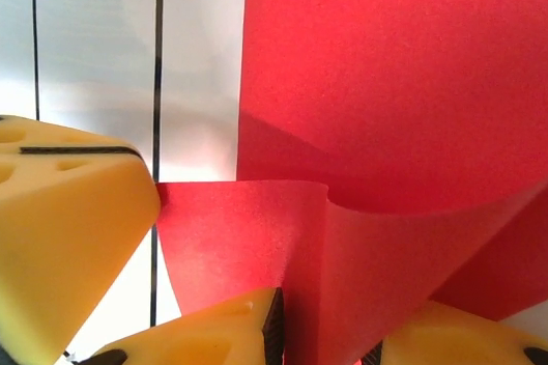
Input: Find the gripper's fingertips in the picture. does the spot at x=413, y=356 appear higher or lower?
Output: lower
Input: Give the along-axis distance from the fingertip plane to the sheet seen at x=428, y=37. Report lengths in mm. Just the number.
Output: 12
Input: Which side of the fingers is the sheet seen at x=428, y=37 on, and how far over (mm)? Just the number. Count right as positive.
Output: 20
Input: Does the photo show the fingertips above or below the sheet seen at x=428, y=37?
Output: below
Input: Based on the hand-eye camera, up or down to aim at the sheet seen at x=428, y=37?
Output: up
